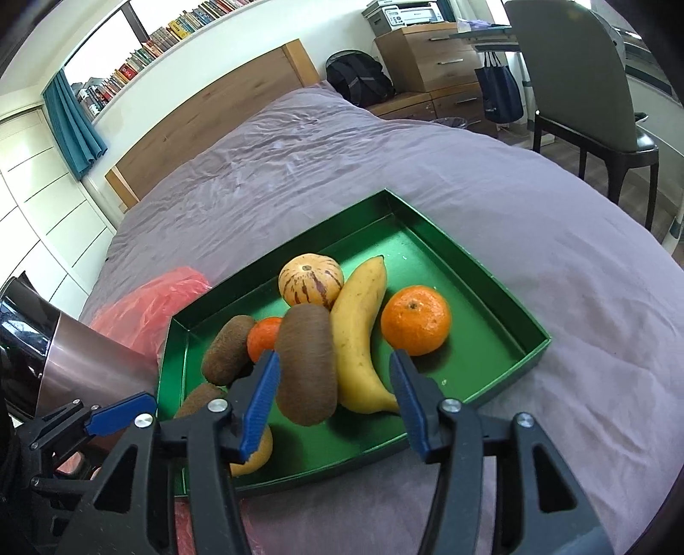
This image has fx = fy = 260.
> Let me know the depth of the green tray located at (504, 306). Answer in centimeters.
14.0 centimeters.
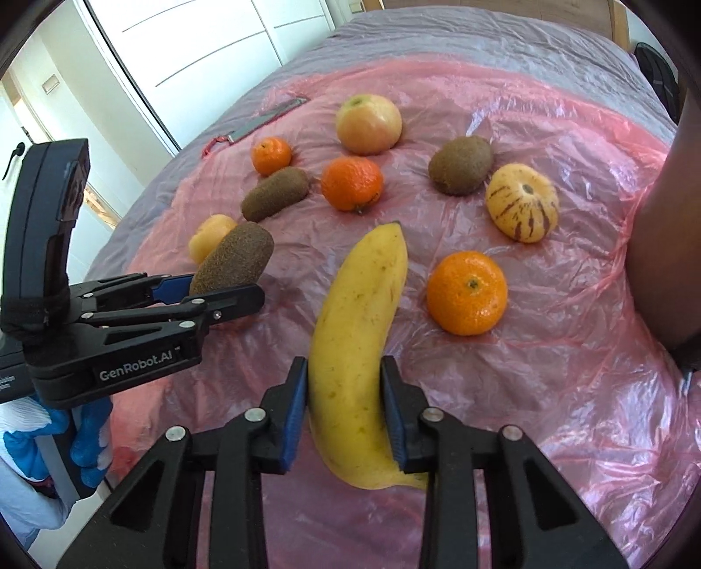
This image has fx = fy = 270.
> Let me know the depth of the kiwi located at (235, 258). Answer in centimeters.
15.5 centimeters.
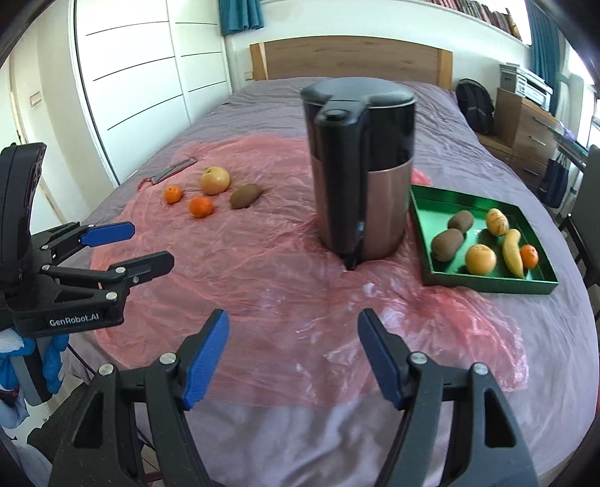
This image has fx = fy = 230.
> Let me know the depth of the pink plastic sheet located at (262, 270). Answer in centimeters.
31.4 centimeters.
